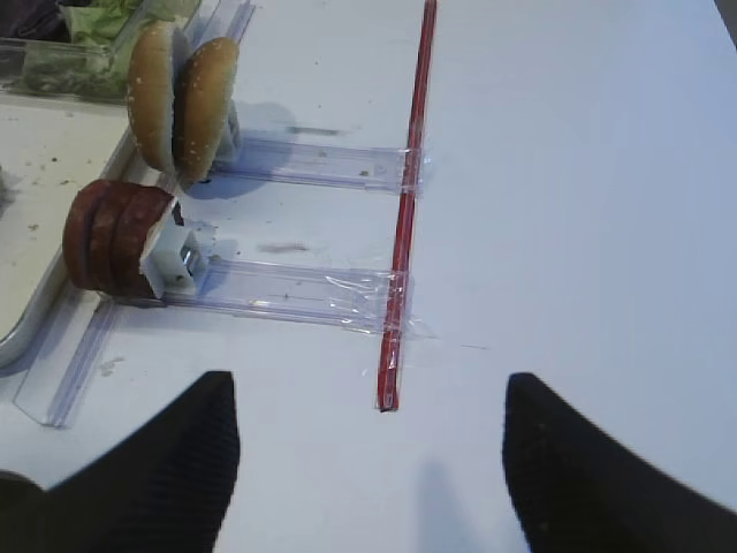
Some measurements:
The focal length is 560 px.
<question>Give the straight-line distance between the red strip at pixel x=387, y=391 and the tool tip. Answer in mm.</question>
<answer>185</answer>
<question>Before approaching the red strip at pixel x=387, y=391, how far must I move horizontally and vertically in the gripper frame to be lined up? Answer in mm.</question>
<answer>right: 10, down: 102</answer>
